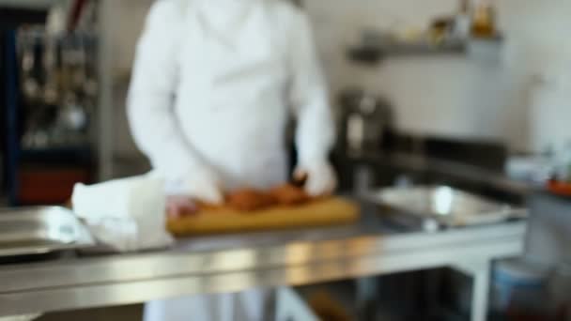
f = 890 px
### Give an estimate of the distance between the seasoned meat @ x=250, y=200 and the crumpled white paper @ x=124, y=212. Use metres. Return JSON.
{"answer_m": 0.40}

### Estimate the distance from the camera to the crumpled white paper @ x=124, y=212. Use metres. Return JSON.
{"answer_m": 2.13}

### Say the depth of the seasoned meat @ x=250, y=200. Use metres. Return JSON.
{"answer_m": 2.41}

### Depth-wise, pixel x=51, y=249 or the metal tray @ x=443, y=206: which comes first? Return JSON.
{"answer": "pixel x=51, y=249"}

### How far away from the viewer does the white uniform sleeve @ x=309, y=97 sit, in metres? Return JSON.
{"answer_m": 2.78}

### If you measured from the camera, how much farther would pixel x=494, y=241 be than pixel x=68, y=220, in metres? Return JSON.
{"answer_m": 0.41}

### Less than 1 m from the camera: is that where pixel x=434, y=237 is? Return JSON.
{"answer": false}

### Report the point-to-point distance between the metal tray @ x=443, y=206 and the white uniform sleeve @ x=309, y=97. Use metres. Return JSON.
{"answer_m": 0.55}

